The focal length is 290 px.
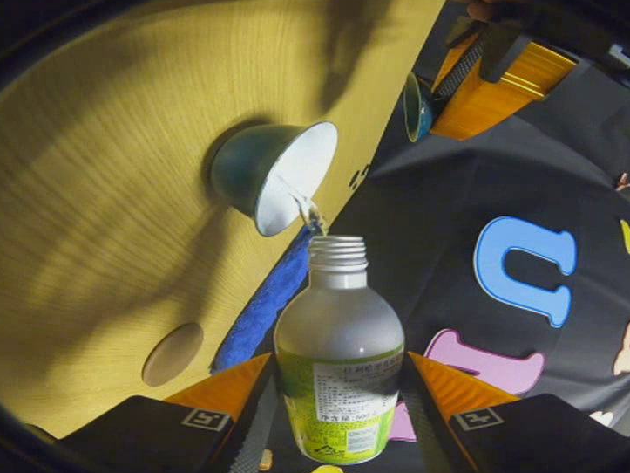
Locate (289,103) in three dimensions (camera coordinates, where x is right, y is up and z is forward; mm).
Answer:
(-18, 98, 160)

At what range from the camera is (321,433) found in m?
0.103

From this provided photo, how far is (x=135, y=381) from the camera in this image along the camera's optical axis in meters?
0.155

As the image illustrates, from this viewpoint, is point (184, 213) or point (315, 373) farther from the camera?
point (184, 213)

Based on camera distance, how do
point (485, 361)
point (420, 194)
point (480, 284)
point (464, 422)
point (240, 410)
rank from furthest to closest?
point (420, 194)
point (480, 284)
point (485, 361)
point (240, 410)
point (464, 422)

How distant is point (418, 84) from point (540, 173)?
66.7 centimetres

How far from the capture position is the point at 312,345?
10.5 cm

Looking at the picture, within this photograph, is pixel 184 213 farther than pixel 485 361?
No

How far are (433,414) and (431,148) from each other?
0.659 meters

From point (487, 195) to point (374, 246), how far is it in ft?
0.991

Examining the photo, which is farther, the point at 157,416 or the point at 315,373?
the point at 315,373

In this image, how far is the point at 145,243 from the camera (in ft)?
0.391

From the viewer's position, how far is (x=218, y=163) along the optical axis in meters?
0.124

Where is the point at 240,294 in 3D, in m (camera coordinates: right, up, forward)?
(-0.089, -0.076, 0.312)

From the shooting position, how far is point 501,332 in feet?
1.364

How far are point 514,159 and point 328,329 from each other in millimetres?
701

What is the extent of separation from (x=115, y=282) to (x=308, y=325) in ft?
0.320

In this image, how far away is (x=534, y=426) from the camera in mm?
46

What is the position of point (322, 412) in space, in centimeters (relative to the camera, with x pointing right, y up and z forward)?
(0.2, -9.1, 10.3)

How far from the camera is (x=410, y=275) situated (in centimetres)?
53.2

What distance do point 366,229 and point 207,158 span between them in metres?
0.521

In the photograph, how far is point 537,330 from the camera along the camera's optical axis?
0.393 m

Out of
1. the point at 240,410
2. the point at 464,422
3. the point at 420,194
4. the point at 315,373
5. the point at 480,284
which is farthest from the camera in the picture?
the point at 420,194
